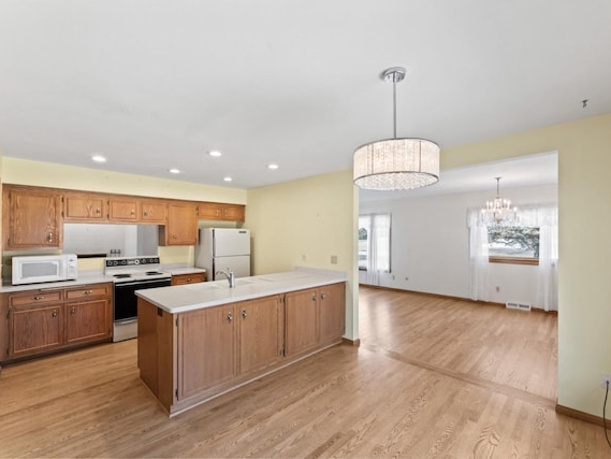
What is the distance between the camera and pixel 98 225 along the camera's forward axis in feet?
14.1

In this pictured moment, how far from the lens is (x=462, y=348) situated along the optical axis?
369 cm

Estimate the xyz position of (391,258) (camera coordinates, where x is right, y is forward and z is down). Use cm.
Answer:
(227, 761, 76)

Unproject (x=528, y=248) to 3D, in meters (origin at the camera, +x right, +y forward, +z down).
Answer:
(4.52, 5.75, 0.39)

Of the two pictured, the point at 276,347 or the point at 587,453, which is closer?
the point at 587,453

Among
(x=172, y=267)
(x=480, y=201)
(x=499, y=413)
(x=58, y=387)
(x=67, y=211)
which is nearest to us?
(x=499, y=413)

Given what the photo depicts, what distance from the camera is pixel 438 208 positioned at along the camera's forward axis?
22.1 ft

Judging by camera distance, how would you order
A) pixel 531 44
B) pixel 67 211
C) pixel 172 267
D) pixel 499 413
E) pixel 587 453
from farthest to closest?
pixel 172 267 > pixel 67 211 > pixel 499 413 > pixel 587 453 > pixel 531 44

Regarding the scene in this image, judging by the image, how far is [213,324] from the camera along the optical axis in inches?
103

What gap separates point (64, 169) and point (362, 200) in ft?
19.7

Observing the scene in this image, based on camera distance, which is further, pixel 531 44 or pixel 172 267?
pixel 172 267

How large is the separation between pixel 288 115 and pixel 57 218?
351 cm

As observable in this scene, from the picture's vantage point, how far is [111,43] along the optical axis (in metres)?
1.44

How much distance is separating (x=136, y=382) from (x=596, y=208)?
432cm

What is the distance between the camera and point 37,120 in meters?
2.42

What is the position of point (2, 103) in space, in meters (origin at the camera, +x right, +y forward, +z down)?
(-2.10, 2.12, -0.87)

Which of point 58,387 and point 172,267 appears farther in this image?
point 172,267

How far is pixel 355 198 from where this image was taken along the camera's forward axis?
391 centimetres

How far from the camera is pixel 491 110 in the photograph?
6.91ft

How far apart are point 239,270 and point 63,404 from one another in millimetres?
2861

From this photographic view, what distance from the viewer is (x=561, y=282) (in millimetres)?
2361

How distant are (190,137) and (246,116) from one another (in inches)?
31.1

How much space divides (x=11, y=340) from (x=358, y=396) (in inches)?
149
